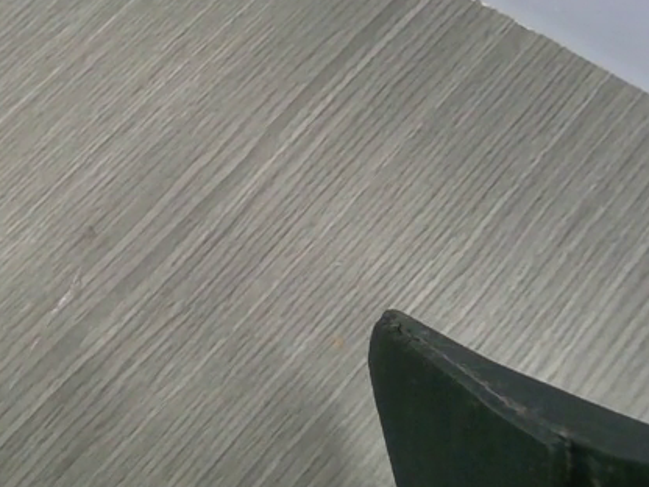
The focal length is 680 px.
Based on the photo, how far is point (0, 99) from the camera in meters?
0.237

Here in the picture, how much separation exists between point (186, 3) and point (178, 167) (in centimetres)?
7.3

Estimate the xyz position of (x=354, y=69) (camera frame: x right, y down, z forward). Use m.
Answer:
(0.010, -0.062, 0.248)

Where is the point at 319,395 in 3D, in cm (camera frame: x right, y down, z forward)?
(-0.2, 4.4, 20.1)

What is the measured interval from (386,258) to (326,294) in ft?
0.073

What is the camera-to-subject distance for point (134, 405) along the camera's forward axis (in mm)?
196

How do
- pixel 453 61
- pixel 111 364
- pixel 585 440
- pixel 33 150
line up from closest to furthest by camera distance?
pixel 585 440, pixel 111 364, pixel 33 150, pixel 453 61

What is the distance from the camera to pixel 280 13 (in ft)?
0.844

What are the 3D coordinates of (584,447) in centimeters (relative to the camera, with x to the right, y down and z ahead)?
(2.8, 2.2, 8.1)

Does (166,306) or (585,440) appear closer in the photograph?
(585,440)

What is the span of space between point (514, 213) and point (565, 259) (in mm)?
20

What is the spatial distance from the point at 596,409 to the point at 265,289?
0.126 metres

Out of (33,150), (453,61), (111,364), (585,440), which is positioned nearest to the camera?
(585,440)

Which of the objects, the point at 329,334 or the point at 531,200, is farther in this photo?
the point at 531,200

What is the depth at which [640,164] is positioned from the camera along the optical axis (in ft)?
0.781

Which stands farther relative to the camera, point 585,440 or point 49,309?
point 49,309

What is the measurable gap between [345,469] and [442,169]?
0.101 m

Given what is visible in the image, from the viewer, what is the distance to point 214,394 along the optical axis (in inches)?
7.83

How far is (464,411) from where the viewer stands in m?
0.106

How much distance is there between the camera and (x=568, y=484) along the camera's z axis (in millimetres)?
81

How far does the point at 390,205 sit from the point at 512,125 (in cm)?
5.1

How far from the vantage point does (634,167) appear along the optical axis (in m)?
0.237

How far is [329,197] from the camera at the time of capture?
227mm
